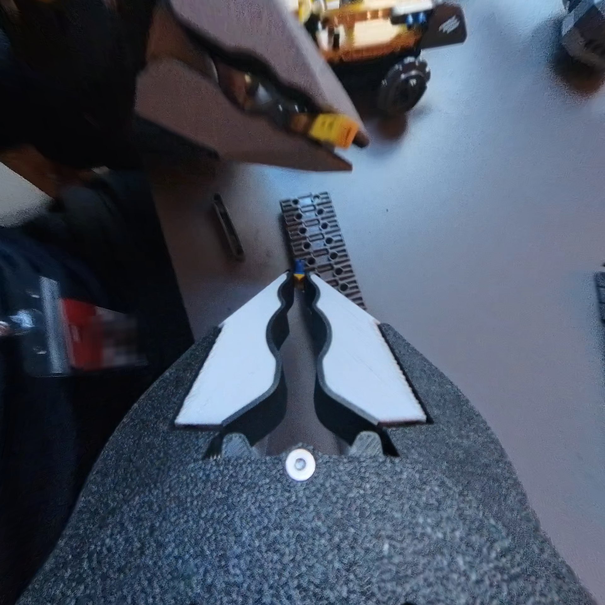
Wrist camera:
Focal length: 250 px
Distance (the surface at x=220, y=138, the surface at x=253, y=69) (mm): 33
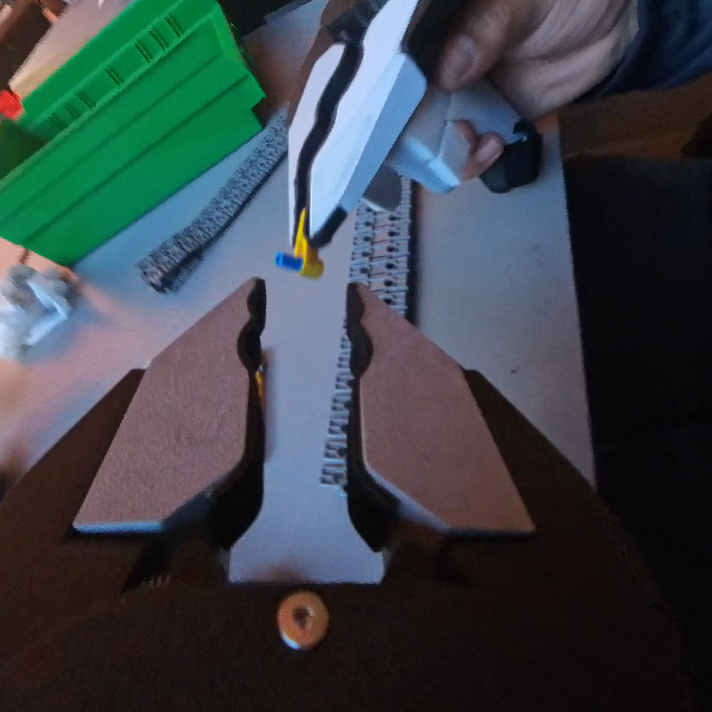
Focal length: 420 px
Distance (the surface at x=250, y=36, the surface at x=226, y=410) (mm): 581
